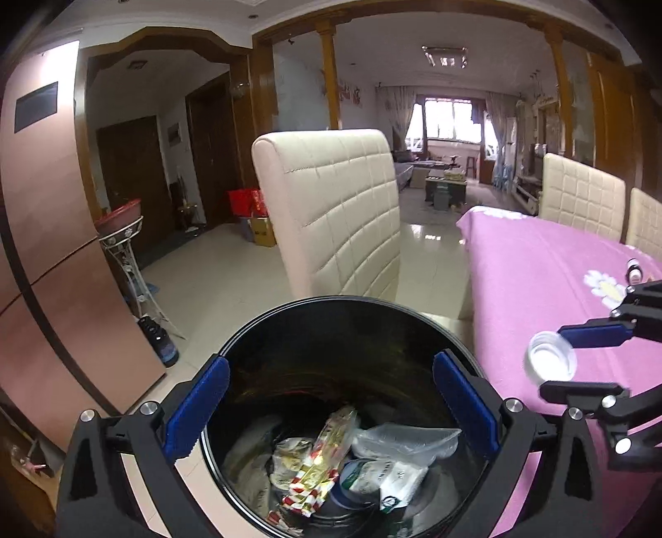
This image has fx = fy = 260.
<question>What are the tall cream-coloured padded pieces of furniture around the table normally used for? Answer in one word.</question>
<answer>Sitting</answer>
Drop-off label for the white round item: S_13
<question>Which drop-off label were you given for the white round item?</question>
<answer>S_13</answer>
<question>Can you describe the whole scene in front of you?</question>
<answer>You are in a home with a pale tiled floor, looking over a black round bin that holds some wrappers and clear plastic. To the right is a table with a pink flowered cloth and cream padded chairs, and one gripper is holding a small white round object. Behind them, wood-trimmed openings lead to a hallway and a bright living area with curtained windows.</answer>
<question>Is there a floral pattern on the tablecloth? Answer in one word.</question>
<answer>Yes</answer>
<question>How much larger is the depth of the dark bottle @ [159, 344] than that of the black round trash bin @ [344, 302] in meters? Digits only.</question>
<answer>0.891</answer>
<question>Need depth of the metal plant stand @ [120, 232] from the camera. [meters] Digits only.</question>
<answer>0.961</answer>
